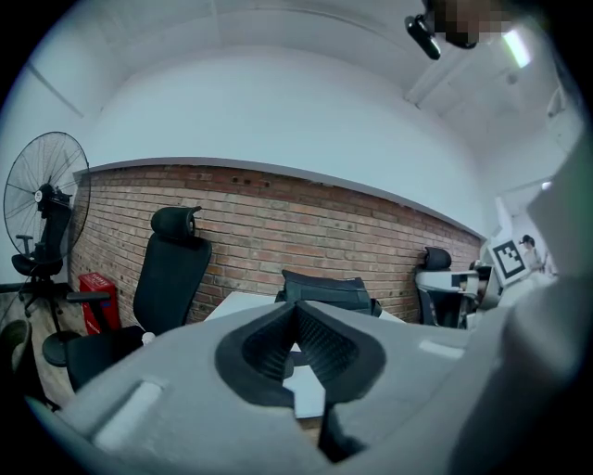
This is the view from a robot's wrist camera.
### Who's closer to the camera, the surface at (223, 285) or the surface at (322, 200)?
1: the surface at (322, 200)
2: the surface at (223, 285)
2: the surface at (223, 285)

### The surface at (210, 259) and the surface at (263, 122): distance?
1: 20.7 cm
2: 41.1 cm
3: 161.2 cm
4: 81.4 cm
4: 81.4 cm

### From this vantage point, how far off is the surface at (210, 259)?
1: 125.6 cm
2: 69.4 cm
2: 69.4 cm

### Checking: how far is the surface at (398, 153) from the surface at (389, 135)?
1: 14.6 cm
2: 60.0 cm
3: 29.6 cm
1: 14.6 cm

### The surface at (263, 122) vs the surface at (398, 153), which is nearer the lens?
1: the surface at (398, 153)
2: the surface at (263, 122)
2: the surface at (263, 122)

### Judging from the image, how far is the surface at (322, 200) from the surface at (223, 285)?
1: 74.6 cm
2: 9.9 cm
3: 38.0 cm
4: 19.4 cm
1: 74.6 cm

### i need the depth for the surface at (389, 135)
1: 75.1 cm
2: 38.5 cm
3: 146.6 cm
1: 75.1 cm

